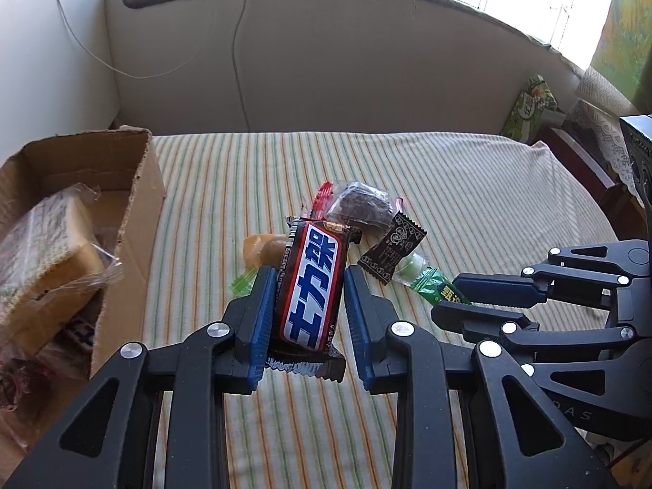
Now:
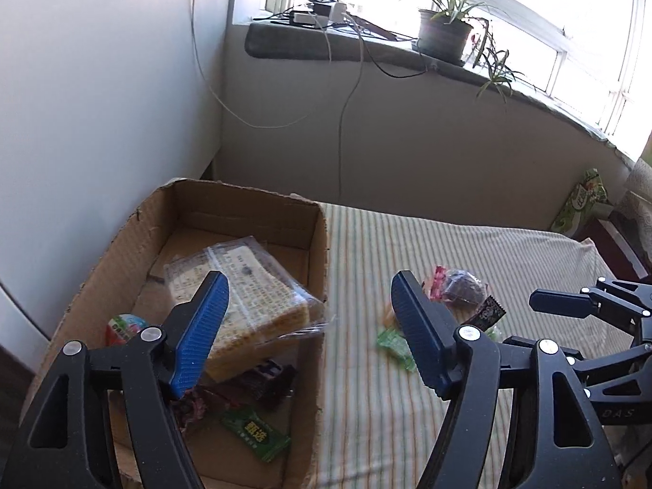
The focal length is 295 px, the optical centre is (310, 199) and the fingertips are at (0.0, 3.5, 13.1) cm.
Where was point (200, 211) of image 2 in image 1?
[54, 172]
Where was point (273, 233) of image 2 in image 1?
[119, 177]
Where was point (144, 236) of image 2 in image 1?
[0, 211]
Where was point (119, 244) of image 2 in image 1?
out of view
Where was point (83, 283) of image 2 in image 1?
out of view
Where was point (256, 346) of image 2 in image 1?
[35, 306]
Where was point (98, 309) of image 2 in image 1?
out of view
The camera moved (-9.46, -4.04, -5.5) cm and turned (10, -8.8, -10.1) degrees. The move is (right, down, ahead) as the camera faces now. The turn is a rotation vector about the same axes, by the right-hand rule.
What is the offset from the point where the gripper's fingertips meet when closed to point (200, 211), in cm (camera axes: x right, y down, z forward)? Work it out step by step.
In image 1: (54, 172)
Lens distortion: too large to triangulate
Depth ≈ 29.9 cm
Right of the camera ≈ -11.8 cm
Down from the camera ≈ 1.3 cm
From the fingertips = (right, down, depth) - fingertips = (-11.8, 1.3, 29.9) - (0.0, 3.5, 13.1) = (-11.8, -2.2, 16.8) cm
Between the fingers? no
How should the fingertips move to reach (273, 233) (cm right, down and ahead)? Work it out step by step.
In image 1: (119, 177)
Lens distortion: too large to triangulate
Depth ≈ 30.3 cm
Right of the camera = (x - centre x) * depth / focal length = (273 - 310) * 30.3 / 295 = -3.8 cm
Down from the camera = (y - centre y) * depth / focal length = (233 - 199) * 30.3 / 295 = 3.5 cm
From the fingertips = (right, down, depth) - fingertips = (-3.8, 3.5, 30.3) - (0.0, 3.5, 13.1) = (-3.8, 0.0, 17.2) cm
Between the fingers? no
